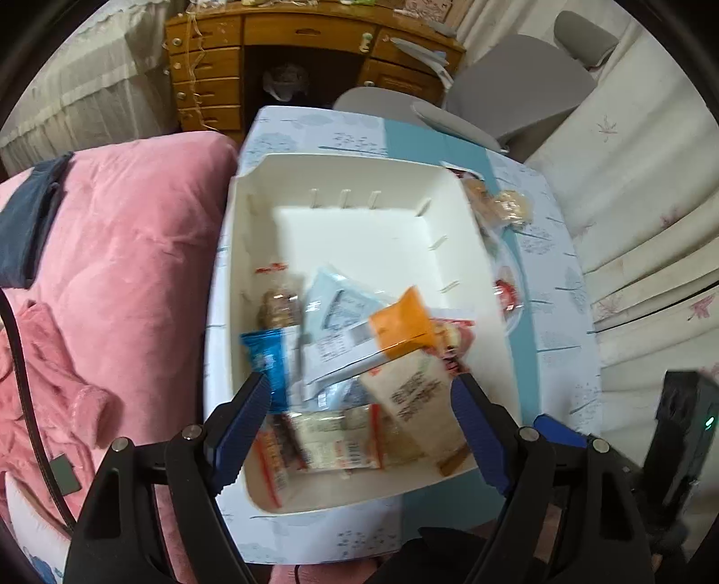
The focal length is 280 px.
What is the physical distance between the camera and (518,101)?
485mm

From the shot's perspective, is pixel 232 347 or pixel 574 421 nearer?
pixel 232 347

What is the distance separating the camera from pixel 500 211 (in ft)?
1.06

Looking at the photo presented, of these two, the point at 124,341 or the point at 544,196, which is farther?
the point at 544,196

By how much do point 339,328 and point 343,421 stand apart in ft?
0.28

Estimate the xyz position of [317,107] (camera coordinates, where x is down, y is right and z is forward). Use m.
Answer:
(-1.059, -0.218, 1.200)

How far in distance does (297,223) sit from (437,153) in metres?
0.29

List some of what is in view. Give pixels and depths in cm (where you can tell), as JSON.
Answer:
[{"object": "wooden desk", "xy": [292, 40]}, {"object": "beige packet", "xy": [414, 395], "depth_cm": 21.7}, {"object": "orange-cornered white packet", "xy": [396, 321], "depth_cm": 21.5}, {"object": "grey chair", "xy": [516, 85]}, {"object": "white plastic bin", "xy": [359, 179], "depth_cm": 29.1}, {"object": "pink quilted bed", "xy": [112, 247]}]

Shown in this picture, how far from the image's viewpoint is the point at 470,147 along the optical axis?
18.18 inches

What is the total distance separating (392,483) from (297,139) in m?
0.45

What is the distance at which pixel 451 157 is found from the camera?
16.95 inches

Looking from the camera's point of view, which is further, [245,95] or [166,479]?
[245,95]

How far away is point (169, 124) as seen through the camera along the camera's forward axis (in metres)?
0.86

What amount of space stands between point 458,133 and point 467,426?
0.56 m

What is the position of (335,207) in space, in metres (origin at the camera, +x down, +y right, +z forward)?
(-0.120, -0.029, 0.329)

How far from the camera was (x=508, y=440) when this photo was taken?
0.07m

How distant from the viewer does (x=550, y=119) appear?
41.9 cm

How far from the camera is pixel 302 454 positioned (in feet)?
0.74
